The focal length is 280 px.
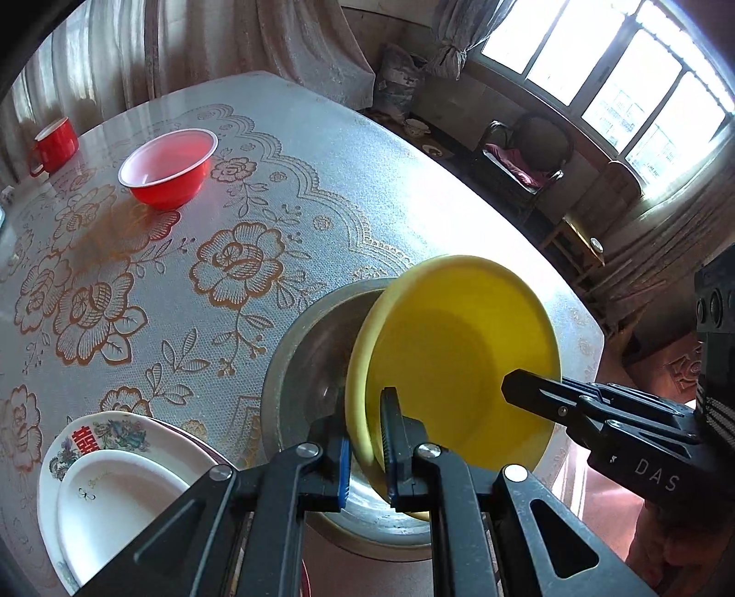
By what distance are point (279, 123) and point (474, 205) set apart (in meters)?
0.320

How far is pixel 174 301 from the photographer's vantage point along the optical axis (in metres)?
0.192

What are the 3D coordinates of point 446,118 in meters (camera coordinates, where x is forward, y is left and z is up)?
(1.843, -0.677, 1.690)

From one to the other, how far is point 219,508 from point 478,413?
5.27 inches

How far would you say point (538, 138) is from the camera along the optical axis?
1392 millimetres

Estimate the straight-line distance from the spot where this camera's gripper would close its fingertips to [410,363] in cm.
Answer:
2.6

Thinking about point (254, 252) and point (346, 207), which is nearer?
point (254, 252)

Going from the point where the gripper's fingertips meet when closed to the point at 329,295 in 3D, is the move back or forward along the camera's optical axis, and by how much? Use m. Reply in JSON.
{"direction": "forward", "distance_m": 0.036}

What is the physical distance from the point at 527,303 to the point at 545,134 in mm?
2112

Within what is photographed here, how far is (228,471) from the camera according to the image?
0.064 metres

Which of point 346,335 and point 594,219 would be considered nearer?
point 346,335

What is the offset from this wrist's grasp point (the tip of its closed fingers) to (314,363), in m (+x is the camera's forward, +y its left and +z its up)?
(0.034, 0.030, 0.010)

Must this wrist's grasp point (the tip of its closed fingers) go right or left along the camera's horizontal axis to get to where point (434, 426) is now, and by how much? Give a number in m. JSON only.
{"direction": "right", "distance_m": 0.036}

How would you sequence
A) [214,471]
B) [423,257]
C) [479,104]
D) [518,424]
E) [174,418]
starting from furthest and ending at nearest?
[479,104], [423,257], [174,418], [518,424], [214,471]

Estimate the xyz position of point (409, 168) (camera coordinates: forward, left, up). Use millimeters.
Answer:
(353, -61, 213)

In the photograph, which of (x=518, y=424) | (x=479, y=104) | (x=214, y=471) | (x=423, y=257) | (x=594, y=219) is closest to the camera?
(x=214, y=471)

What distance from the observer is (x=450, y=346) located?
141 mm

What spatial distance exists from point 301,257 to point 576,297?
0.378m

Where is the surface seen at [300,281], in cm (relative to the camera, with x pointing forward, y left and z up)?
(22.9, 5.4, 3.3)

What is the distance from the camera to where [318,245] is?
0.822ft

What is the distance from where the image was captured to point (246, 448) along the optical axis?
162 millimetres

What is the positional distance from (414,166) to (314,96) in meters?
0.294

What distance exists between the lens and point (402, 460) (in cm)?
7.3

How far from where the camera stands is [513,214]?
1520mm

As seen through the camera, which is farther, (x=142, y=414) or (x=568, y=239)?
(x=568, y=239)

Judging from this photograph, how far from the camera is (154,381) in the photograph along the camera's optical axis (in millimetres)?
162

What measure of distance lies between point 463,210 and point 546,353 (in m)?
0.270
